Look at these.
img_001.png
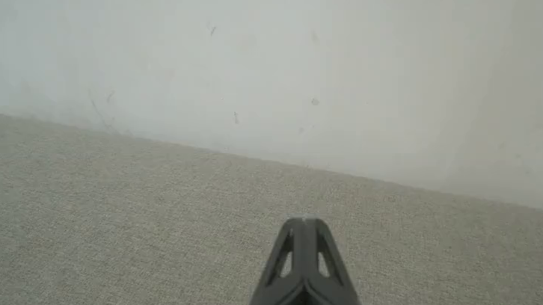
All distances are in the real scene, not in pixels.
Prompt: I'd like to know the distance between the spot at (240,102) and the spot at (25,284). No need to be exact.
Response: 373 millimetres

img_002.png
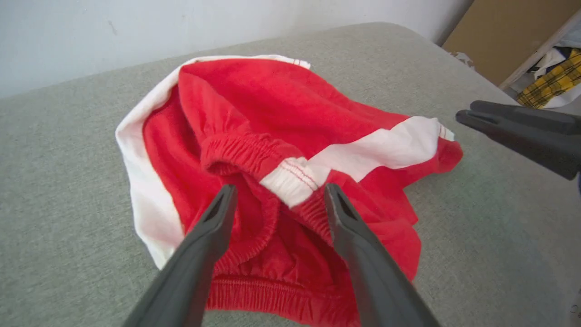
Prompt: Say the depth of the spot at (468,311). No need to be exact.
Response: 160 millimetres

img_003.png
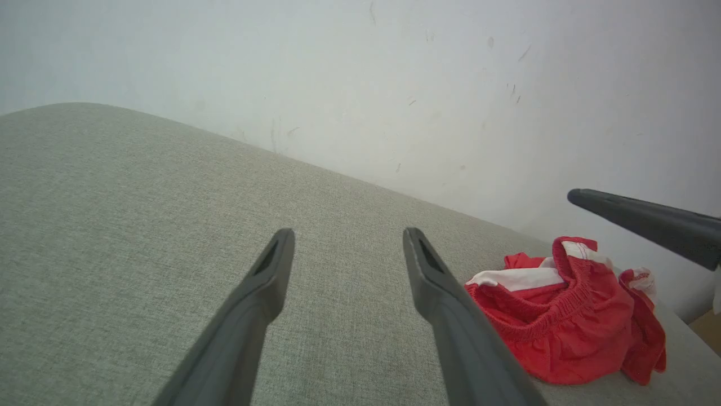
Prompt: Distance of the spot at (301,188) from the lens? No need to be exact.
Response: 341 millimetres

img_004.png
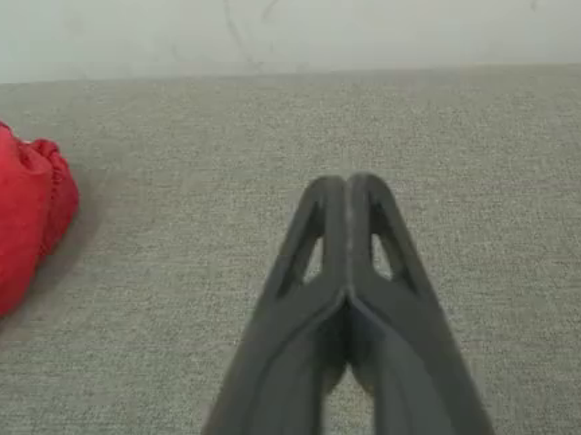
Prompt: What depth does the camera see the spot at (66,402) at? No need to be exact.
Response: 267 millimetres

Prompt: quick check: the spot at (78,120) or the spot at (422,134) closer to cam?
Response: The spot at (422,134)

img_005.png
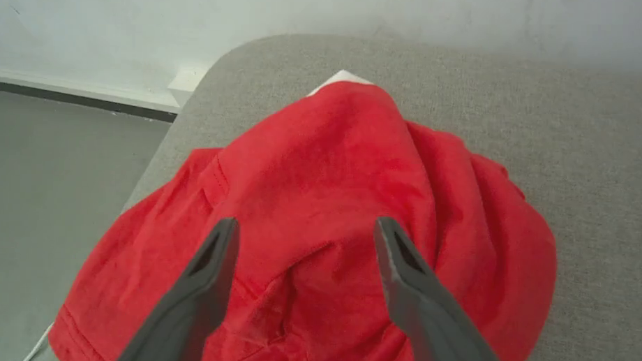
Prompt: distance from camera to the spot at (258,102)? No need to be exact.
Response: 318 millimetres

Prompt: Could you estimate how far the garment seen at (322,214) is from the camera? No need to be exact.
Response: 171 millimetres

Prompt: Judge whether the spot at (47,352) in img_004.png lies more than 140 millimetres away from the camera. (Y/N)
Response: Y

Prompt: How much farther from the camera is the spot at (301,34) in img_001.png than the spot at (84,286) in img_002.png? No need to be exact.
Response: 373 millimetres

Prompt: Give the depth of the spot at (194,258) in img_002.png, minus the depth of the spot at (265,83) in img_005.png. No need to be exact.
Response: -268 millimetres

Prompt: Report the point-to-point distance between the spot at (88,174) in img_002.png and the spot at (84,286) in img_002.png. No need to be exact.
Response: 80 millimetres

